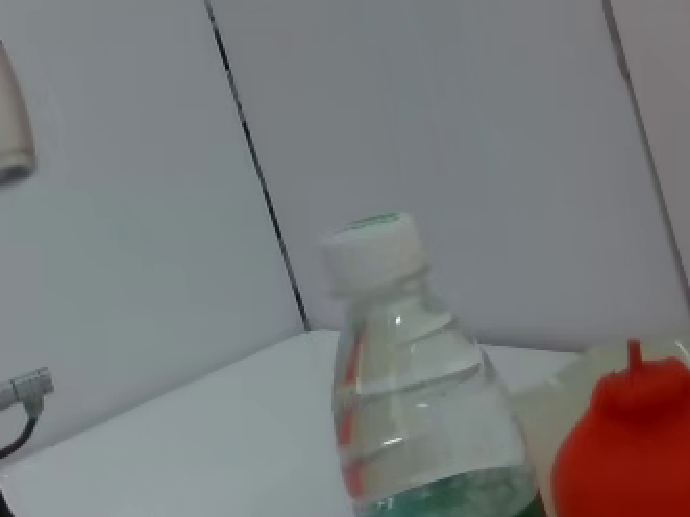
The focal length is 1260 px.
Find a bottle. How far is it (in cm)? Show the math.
Position in the image: (438, 476)
Opposite edges: (341, 473), (512, 418)
Size in the image = sqrt((512 - 341)**2 + (473 - 418)**2) = 180 px
Real size ~ 5.7 cm
Depth = focal length * real size / size in the image = 1260 * 5.7 / 180 = 39.9 cm
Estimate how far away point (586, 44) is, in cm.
71.5
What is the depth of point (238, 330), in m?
1.010
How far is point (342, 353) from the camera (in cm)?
41.2
